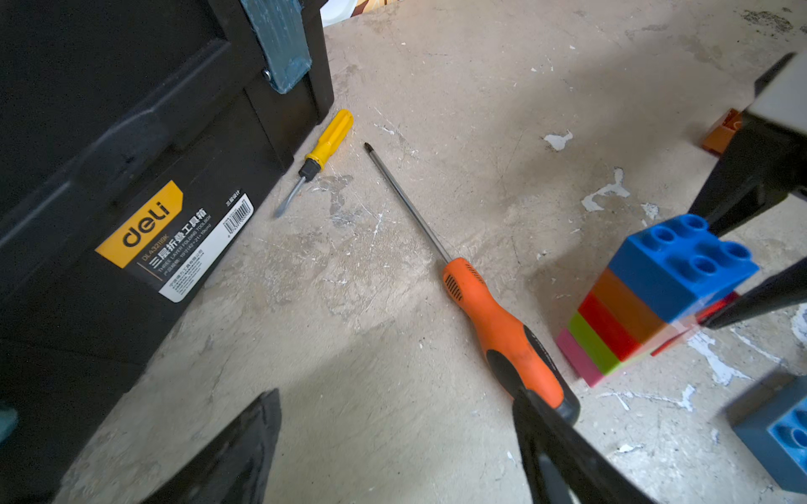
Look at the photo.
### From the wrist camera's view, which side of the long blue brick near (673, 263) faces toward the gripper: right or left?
left

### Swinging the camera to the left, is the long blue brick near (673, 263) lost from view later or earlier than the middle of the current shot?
earlier

